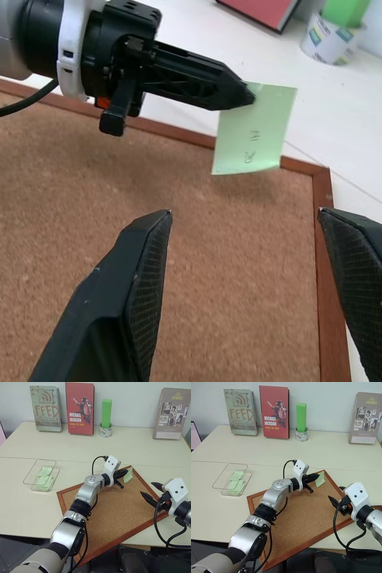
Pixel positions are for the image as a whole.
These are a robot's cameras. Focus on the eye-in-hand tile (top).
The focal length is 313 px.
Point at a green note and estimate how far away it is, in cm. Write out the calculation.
Position in the image: (253, 127)
Edge pixels: (248, 172), (260, 84)
Size in pixels = sqrt((260 - 248)**2 + (172 - 84)**2) = 89 px
Physical size ~ 6.9 cm
Depth = focal length * physical size / size in pixels = 313 * 6.9 / 89 = 24.3 cm
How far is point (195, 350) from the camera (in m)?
0.169
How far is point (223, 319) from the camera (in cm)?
18.4
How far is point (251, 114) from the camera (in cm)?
22.5
